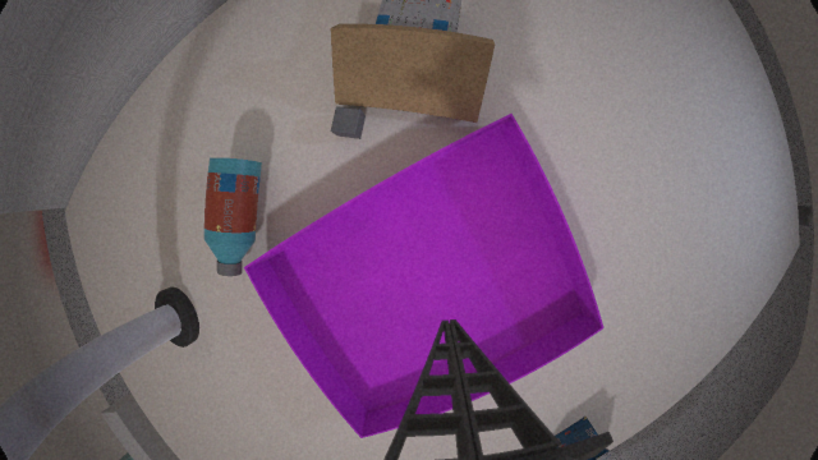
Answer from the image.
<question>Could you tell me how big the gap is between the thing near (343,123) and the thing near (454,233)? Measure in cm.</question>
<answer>roughly 6 cm</answer>
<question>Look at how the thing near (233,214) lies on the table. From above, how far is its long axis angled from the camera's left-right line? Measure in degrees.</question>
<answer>roughly 83 deg</answer>
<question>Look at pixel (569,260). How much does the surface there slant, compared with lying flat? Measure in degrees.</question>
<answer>roughly 89 deg</answer>
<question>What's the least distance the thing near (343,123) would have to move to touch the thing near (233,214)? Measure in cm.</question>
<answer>roughly 8 cm</answer>
